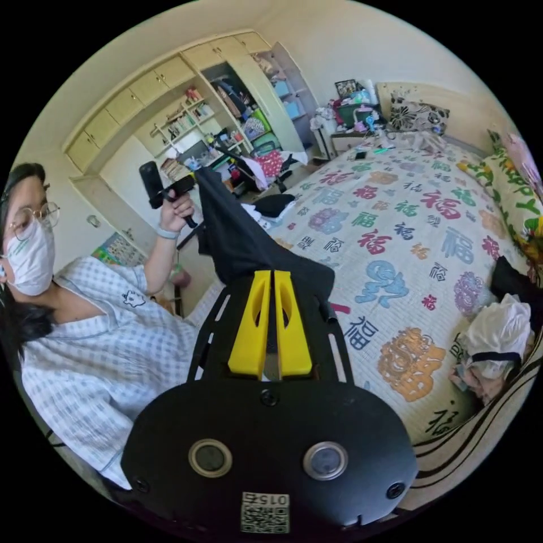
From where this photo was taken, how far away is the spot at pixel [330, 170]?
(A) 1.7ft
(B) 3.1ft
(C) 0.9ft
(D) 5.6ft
(B) 3.1ft
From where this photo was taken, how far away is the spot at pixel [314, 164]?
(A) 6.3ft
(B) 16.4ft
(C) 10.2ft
(A) 6.3ft
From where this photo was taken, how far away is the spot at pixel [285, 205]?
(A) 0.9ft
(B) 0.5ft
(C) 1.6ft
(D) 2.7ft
(D) 2.7ft
